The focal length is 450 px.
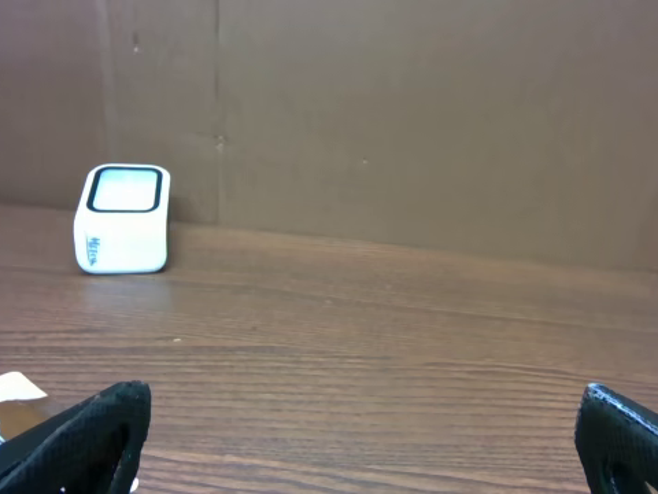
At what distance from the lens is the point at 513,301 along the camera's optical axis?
20.78 inches

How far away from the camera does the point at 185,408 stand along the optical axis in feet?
1.115

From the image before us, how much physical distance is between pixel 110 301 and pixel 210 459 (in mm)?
227

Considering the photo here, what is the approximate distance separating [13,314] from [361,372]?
323 mm

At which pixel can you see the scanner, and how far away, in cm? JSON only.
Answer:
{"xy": [126, 218], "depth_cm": 49.5}

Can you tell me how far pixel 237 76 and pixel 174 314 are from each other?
0.317 m

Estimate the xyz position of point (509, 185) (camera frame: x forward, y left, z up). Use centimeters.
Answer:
(61.6, -25.7, 8.7)

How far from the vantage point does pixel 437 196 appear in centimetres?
62.9

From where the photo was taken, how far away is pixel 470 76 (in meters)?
0.562

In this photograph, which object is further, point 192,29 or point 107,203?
point 192,29

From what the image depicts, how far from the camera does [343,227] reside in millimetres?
654

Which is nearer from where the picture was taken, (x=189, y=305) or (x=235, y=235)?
(x=189, y=305)

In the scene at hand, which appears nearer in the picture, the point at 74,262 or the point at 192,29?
the point at 74,262

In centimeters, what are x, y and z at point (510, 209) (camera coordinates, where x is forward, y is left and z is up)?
(63.0, -26.5, 5.5)

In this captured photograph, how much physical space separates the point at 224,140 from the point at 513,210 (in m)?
0.421

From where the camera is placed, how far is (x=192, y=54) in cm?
57.1

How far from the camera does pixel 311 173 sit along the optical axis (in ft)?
2.052

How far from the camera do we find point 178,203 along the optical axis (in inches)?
25.72
